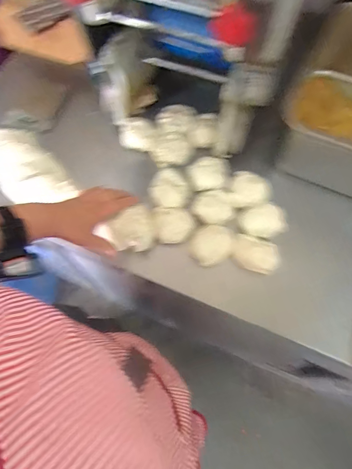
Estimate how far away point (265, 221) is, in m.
0.568
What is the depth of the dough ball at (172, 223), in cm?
58.5
